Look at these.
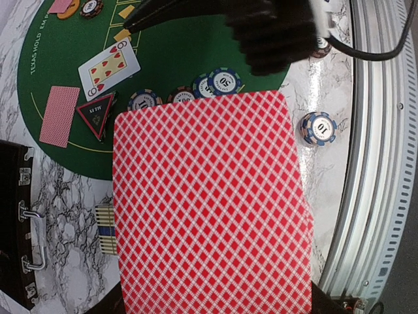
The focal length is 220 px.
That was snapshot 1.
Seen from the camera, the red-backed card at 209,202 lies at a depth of 6 cm.
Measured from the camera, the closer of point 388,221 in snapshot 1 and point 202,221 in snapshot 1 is point 202,221 in snapshot 1.
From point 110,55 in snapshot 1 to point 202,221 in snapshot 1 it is 30 cm.
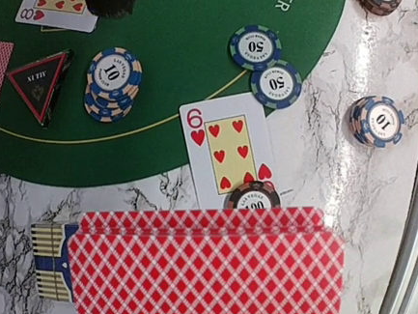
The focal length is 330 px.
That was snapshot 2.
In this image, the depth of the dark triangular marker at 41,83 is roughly 24 cm.
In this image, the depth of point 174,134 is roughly 25 cm.
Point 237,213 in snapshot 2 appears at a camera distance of 7 cm.
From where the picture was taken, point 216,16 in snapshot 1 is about 26 cm away.
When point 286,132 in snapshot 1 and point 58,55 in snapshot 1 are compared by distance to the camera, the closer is point 286,132 in snapshot 1.
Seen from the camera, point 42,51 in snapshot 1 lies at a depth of 27 cm.
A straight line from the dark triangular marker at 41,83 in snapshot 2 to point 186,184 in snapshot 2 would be 15 cm long.
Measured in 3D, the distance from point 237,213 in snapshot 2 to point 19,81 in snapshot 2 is 25 cm.
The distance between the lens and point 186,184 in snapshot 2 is 25 cm.
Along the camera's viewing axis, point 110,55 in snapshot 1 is 26 cm out.
